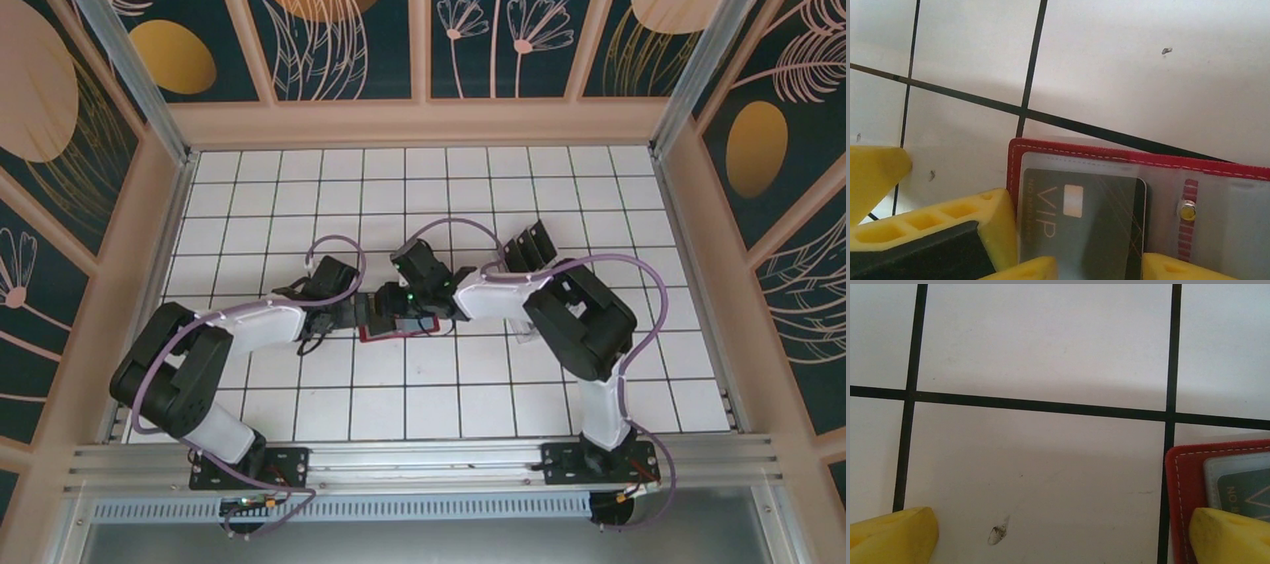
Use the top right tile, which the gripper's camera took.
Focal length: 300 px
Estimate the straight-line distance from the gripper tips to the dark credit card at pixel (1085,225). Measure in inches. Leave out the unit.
0.7
